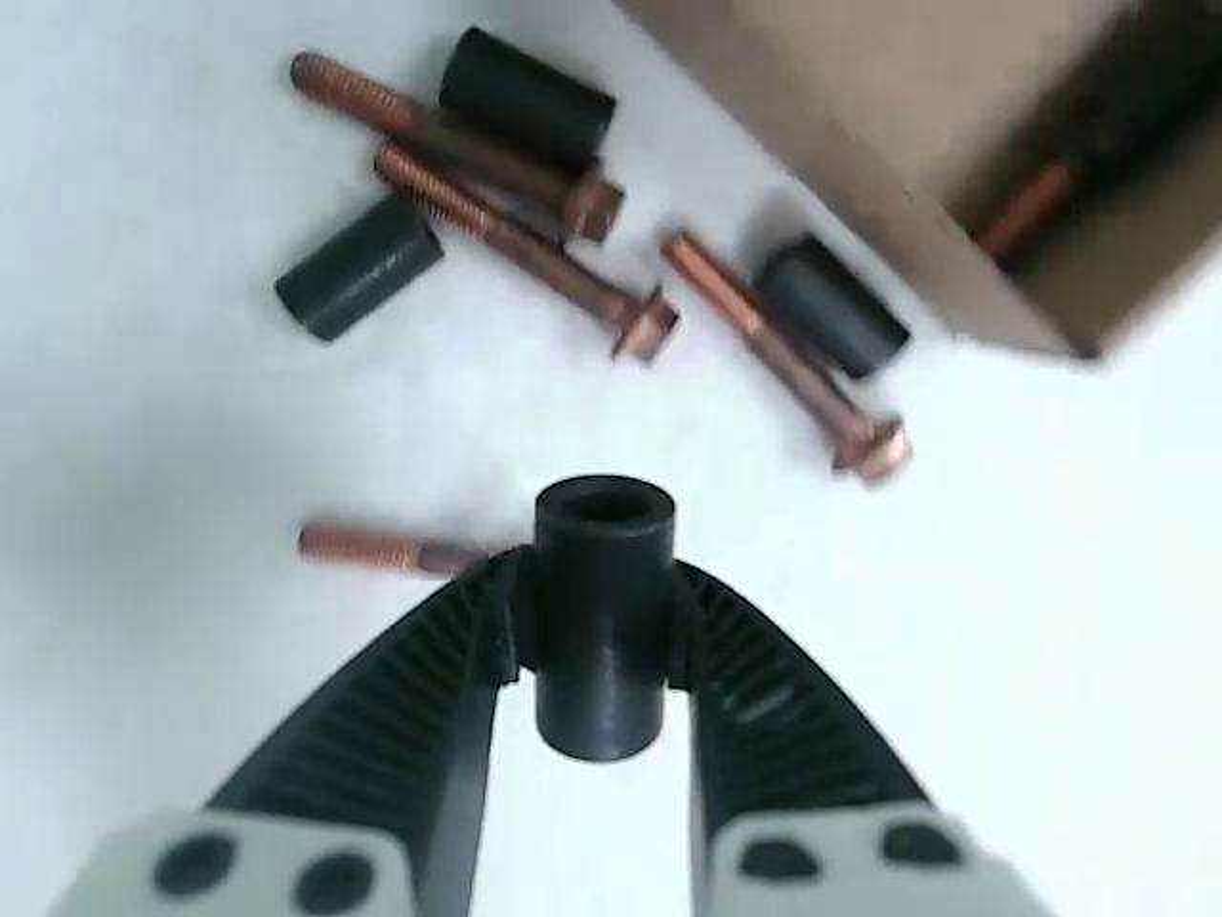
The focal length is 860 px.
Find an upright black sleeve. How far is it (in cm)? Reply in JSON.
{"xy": [602, 619], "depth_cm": 12.3}
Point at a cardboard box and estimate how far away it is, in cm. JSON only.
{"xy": [898, 134], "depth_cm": 18.8}
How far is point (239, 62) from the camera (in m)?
0.185
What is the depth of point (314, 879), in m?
0.072
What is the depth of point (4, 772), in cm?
22.3
